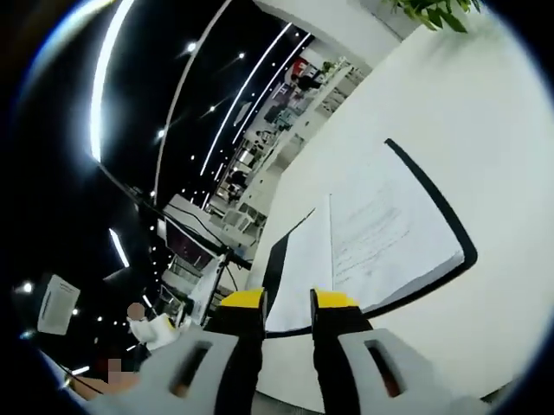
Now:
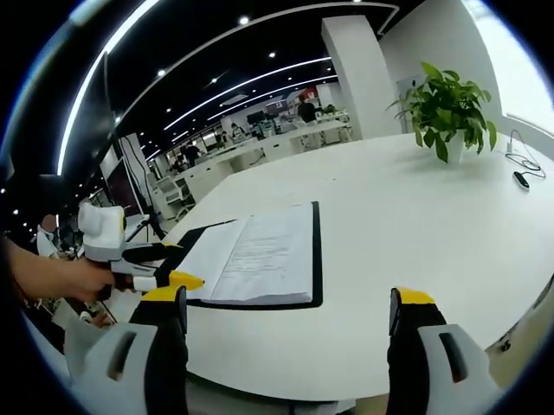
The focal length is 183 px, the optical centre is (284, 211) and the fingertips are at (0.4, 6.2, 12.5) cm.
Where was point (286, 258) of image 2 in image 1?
[403, 219]
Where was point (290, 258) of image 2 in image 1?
[407, 215]
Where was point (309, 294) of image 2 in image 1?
[460, 252]
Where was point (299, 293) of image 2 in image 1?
[450, 258]
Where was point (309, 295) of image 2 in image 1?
[461, 253]
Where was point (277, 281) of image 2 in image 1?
[410, 255]
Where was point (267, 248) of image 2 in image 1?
[370, 220]
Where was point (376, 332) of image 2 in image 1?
out of view
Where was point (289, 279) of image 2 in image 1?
[424, 244]
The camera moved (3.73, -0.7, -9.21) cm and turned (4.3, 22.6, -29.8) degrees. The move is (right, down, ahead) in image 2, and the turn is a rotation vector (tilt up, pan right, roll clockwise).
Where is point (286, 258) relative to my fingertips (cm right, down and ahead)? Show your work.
In image 1: (403, 219)
Lens distortion: too large to triangulate
Depth ≈ 33.0 cm
Right of the camera ≈ 0.5 cm
Down from the camera ≈ 8.8 cm
Offset = (right, down, depth) - fingertips = (0.5, 8.8, 33.0) - (0.4, 6.2, 12.5) = (0.1, 2.6, 20.5) cm
Is that point where the fingertips would close? no
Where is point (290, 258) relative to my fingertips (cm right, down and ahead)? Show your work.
In image 1: (407, 215)
Lens distortion: too large to triangulate
Depth ≈ 32.9 cm
Right of the camera ≈ 1.1 cm
Down from the camera ≈ 8.6 cm
Offset = (right, down, depth) - fingertips = (1.1, 8.6, 32.9) - (0.4, 6.2, 12.5) = (0.7, 2.4, 20.4) cm
Is that point where the fingertips would close? no
